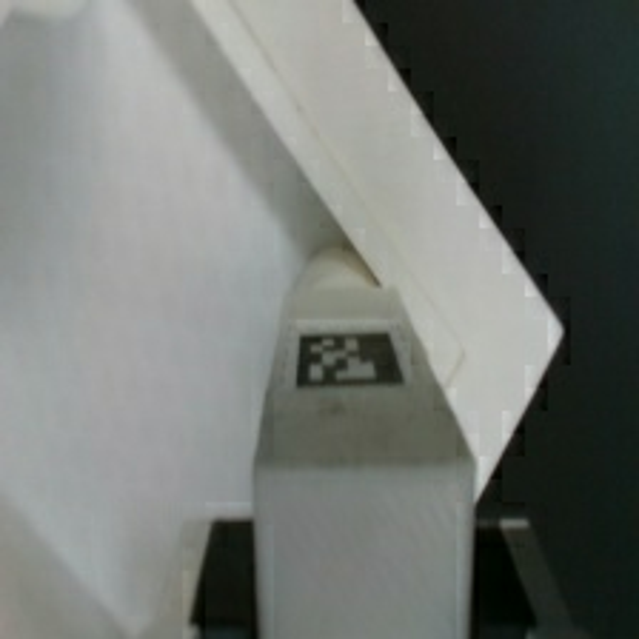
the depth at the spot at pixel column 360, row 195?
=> About 4.9 in
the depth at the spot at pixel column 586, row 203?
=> About 6.0 in
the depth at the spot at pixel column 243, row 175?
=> About 5.9 in
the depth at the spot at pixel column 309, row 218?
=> About 6.0 in
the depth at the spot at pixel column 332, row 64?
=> About 4.7 in
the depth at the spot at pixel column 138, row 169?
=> About 5.9 in
